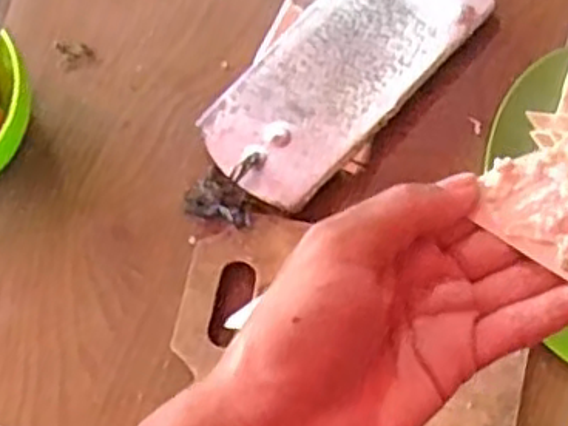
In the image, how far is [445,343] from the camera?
301mm

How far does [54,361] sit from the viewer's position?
67.8 centimetres

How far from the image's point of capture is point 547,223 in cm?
29.9

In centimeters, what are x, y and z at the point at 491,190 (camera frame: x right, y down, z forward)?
(7.5, -0.8, 31.0)

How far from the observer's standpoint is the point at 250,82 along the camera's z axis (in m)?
0.675

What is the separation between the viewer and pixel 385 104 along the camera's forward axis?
25.63 inches

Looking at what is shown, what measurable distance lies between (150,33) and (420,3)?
21.4cm

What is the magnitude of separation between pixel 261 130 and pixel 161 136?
0.280 feet

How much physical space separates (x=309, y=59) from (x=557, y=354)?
0.942 feet

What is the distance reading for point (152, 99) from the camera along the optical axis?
706 millimetres

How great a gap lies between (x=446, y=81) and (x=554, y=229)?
0.390 metres

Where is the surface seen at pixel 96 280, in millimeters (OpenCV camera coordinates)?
(-137, 51, 684)

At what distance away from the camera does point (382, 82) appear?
25.76 inches

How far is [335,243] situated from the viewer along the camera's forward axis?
288mm

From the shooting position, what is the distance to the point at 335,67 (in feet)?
2.190

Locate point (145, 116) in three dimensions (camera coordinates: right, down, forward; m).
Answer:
(-0.103, -0.074, 0.704)

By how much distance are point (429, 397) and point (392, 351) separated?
2.0 centimetres
